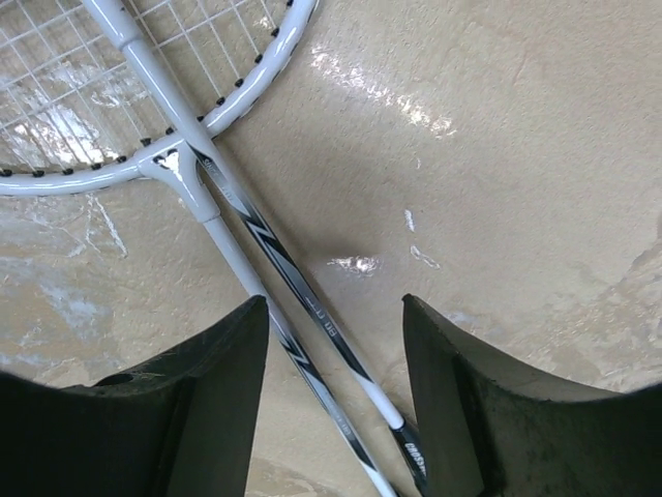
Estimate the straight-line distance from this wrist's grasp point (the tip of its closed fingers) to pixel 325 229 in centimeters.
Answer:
3.1

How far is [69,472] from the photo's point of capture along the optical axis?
0.04m

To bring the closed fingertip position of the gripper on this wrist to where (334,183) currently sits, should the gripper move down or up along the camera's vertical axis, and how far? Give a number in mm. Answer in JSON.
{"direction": "up", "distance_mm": 45}

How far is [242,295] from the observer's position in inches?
6.65

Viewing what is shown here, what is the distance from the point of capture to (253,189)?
15.2 centimetres

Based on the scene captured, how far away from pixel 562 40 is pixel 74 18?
16.3 cm

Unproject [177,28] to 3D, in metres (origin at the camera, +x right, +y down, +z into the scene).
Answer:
(-0.051, -0.071, 0.127)

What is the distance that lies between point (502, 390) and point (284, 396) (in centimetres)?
15.0

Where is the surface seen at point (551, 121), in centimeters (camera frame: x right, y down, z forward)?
(8.4, -5.2, 15.9)

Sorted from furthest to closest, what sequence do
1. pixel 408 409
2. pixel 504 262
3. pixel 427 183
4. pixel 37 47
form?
pixel 408 409 → pixel 504 262 → pixel 427 183 → pixel 37 47

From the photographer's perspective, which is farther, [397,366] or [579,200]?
[397,366]

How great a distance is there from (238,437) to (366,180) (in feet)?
0.33

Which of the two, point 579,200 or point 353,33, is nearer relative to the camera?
point 353,33

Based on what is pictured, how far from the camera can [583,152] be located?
0.17 metres

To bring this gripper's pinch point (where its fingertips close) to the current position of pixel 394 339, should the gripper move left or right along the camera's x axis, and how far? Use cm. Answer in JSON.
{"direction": "right", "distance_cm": 2.7}

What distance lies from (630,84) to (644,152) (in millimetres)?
31

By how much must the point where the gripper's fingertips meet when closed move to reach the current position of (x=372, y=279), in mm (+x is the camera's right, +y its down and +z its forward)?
(16, -8, 26)

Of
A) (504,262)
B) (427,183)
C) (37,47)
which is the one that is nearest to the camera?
(37,47)

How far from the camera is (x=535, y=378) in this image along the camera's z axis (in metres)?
0.07

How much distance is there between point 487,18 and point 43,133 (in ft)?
0.51

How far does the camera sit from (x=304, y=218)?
15.9cm

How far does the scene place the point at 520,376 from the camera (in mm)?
75

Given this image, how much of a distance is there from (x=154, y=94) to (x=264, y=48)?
3.8 cm

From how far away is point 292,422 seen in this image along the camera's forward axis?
202mm

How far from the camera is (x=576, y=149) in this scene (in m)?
0.17

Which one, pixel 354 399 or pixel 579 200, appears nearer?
pixel 579 200

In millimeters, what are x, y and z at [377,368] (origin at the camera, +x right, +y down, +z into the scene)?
(18, 54, 196)
